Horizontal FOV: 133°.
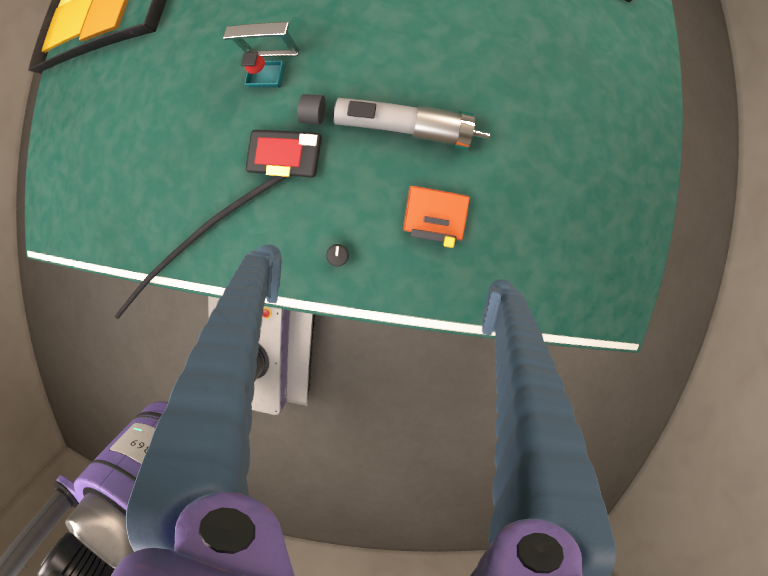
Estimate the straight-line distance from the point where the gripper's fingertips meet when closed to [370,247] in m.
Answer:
0.363

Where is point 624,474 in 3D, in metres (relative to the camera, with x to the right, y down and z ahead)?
(1.921, 1.490, 1.843)

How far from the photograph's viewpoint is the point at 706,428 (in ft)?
4.361

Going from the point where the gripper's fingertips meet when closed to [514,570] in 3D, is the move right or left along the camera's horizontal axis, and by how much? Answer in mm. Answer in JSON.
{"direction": "right", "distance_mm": 21}

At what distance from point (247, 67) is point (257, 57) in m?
0.027

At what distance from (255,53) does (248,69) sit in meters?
0.037

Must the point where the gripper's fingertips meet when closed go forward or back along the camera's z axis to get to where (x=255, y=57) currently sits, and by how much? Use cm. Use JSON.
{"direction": "forward", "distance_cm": 16.2}

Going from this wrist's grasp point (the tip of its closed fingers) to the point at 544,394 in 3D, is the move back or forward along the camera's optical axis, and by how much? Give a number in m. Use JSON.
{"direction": "back", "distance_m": 0.197}

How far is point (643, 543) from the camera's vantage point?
144.9cm

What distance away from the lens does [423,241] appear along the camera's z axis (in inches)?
25.68

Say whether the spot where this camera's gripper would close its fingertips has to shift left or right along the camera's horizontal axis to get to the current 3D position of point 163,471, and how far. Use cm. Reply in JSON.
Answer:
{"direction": "left", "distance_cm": 4.4}

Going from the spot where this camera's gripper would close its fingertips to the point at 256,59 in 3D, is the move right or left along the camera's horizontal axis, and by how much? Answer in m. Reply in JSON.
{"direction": "left", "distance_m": 0.231}

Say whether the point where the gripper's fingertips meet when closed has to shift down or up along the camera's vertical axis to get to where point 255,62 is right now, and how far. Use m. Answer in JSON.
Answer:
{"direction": "up", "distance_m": 0.407}

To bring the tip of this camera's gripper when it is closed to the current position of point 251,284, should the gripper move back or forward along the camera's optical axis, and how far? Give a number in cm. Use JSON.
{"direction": "back", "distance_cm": 11.6}

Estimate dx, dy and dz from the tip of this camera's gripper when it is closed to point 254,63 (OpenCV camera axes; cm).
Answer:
(-23.4, -40.4, 16.5)

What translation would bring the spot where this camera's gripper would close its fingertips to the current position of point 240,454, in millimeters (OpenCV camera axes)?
(-34, 41, -237)

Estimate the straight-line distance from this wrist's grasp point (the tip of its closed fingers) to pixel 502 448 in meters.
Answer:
0.212

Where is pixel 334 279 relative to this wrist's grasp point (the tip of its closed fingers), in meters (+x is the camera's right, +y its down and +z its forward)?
(-0.102, -0.016, 0.371)

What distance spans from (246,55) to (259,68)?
0.124 feet

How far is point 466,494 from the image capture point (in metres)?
1.817
